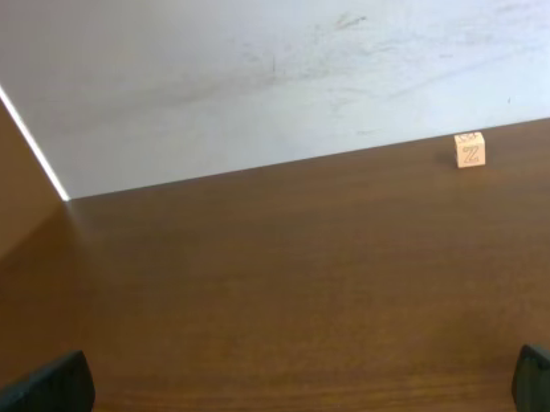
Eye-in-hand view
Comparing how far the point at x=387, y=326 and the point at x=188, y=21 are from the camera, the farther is the point at x=188, y=21.
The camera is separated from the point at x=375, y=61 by 54.8 centimetres.
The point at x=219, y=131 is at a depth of 63.9 centimetres.
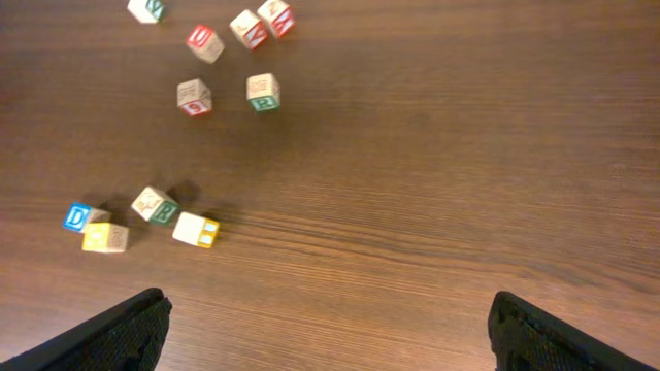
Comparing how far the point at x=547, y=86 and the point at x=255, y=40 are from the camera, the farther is the point at x=255, y=40.
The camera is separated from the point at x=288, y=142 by 39.9 centimetres.
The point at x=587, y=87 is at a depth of 34.9 centimetres.
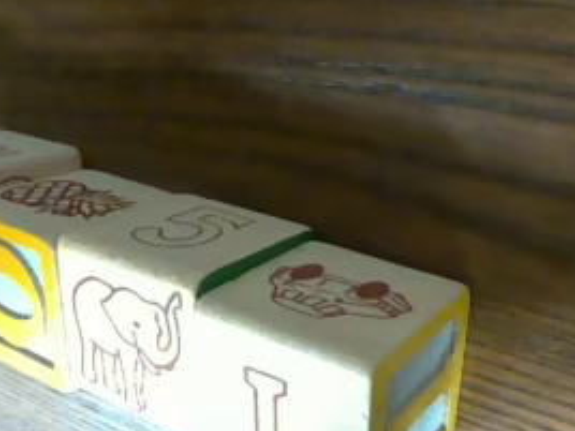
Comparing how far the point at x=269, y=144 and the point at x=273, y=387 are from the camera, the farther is the point at x=269, y=144.
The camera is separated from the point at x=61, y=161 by 15.5 centimetres.
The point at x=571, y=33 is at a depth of 9.0 centimetres.
